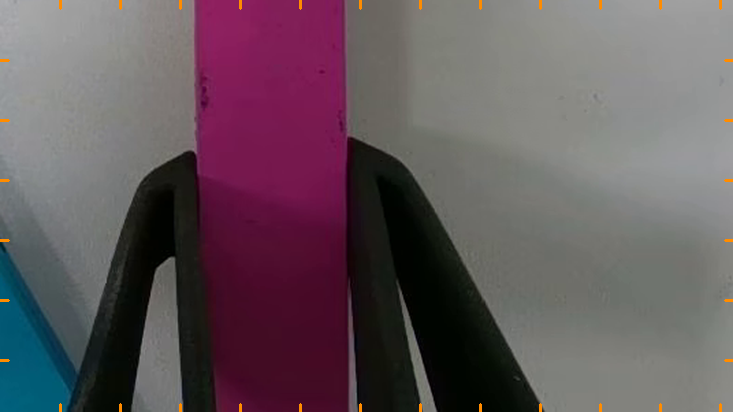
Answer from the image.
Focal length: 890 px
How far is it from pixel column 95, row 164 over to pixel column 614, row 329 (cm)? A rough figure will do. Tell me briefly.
Around 8 cm, point to point.
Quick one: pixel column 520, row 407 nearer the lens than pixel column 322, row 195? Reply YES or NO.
YES.
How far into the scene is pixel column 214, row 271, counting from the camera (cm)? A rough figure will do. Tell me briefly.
I'd say 12 cm.
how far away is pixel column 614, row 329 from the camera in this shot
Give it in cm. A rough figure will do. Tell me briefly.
That's 13 cm.
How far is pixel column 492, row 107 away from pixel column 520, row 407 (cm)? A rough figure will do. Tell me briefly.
Best guess: 5 cm.
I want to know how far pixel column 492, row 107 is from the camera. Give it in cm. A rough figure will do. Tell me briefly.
The camera is 13 cm from pixel column 492, row 107.
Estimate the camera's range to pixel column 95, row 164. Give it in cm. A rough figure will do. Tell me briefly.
It's roughly 12 cm from the lens.
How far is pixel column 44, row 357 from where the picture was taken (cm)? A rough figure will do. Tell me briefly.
12 cm.
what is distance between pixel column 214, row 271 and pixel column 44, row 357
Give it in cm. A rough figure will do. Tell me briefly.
The distance is about 3 cm.
